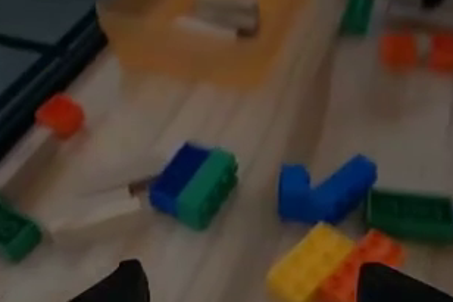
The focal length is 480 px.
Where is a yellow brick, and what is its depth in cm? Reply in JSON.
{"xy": [303, 268], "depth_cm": 33.7}
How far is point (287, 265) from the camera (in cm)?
34.0
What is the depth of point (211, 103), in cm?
48.7
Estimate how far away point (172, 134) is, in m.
0.46
